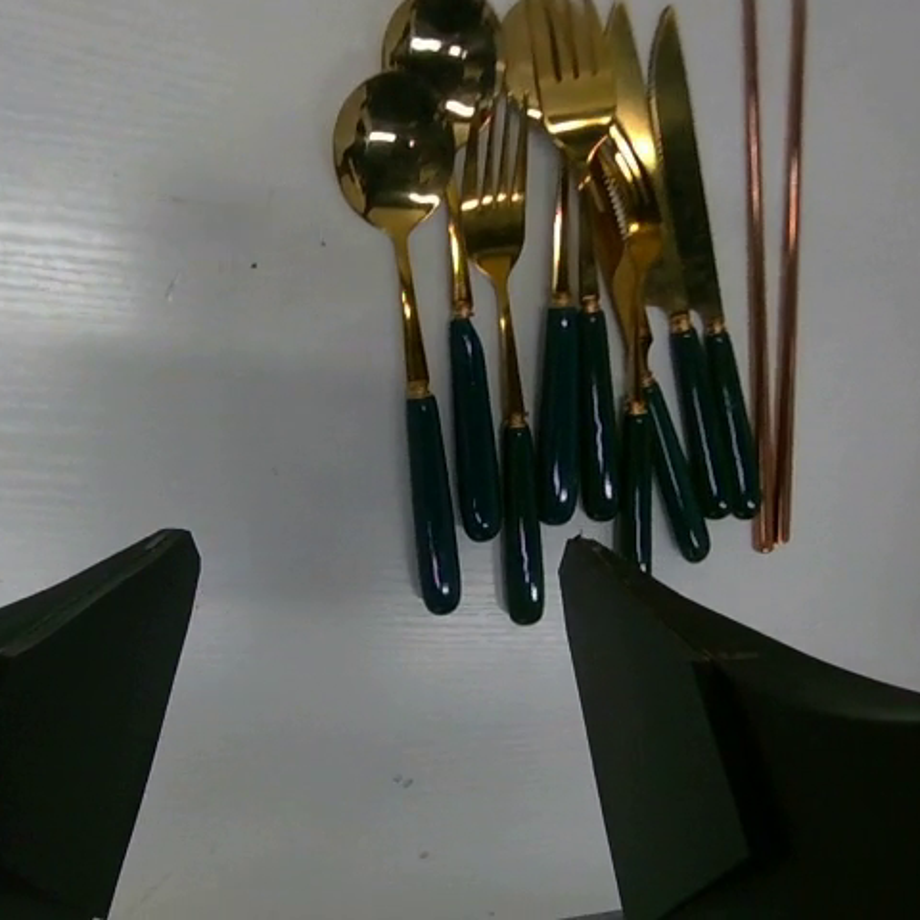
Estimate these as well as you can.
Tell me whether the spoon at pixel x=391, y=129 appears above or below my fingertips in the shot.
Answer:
above
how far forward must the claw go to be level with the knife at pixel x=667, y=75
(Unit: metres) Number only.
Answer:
0.192
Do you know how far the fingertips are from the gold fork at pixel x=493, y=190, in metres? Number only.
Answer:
0.153
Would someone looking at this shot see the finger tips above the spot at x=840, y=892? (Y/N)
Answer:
Y
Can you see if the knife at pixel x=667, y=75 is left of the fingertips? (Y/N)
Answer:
N
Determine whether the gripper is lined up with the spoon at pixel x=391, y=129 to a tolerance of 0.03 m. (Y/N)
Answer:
Y
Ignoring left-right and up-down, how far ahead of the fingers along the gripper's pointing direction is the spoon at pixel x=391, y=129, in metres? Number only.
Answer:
0.140
